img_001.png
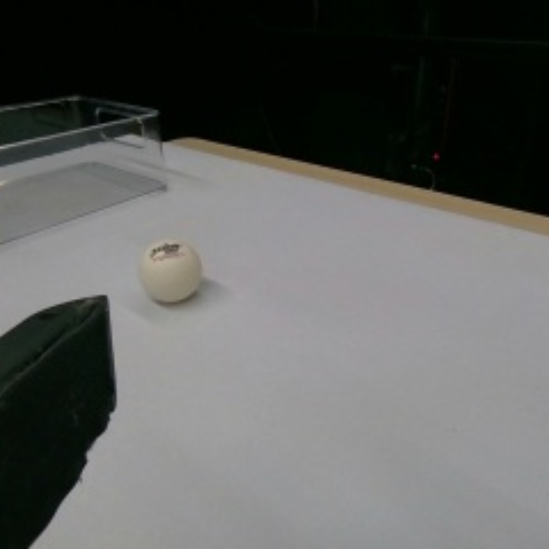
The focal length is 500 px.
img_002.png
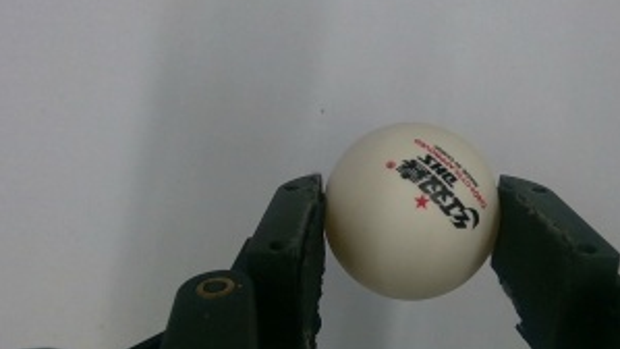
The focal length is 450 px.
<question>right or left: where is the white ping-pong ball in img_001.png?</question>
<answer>Left.</answer>
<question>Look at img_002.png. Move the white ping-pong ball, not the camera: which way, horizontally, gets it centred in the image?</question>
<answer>Left.</answer>
